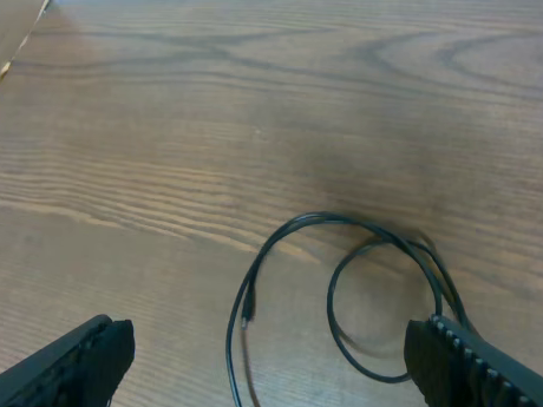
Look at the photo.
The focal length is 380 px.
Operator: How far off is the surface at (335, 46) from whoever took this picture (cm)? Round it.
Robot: 46
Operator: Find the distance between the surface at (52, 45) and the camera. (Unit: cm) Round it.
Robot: 57
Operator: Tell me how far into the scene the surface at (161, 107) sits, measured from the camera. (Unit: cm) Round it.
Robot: 48
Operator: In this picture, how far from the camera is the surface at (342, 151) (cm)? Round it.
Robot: 40
